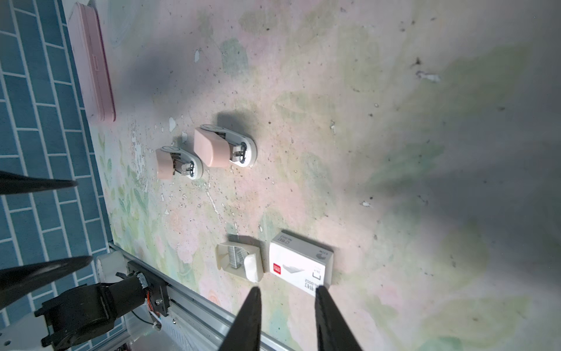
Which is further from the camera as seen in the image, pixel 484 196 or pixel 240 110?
pixel 240 110

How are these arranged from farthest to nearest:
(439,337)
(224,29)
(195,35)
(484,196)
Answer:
(195,35) > (224,29) > (439,337) > (484,196)

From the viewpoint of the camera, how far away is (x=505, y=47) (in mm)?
92

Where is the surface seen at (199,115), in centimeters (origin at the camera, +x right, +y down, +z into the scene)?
(-10.4, -7.8, 24.0)

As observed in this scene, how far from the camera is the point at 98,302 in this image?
352 millimetres

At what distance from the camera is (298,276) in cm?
16.6

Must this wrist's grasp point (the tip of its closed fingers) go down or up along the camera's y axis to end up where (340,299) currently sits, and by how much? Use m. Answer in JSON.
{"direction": "down", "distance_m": 0.040}

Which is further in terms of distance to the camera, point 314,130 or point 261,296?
point 261,296

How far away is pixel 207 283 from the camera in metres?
0.295

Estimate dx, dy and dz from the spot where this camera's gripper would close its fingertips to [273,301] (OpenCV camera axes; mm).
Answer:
(-12, 70, 122)

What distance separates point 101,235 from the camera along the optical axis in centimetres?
62.2

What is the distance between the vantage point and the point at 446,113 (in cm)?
10.8

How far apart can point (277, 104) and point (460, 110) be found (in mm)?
122

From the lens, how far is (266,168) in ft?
0.623

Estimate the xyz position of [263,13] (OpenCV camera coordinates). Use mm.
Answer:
(-18, -134, 166)

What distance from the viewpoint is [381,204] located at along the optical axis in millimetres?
135

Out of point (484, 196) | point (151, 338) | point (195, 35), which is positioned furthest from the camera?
point (151, 338)

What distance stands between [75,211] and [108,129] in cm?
30.5

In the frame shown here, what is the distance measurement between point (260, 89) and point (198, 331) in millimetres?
368

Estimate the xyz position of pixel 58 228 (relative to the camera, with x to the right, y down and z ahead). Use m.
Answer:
(-0.634, 0.115, 0.551)

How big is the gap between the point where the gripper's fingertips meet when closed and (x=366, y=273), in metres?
0.083

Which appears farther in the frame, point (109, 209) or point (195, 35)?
point (109, 209)

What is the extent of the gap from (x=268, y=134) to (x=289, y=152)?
28mm

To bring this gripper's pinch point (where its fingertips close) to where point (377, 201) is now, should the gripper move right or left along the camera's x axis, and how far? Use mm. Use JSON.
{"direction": "right", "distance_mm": 65}

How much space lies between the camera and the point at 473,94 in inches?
3.96

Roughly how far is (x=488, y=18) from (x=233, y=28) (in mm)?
184

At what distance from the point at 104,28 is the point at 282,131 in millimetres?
459
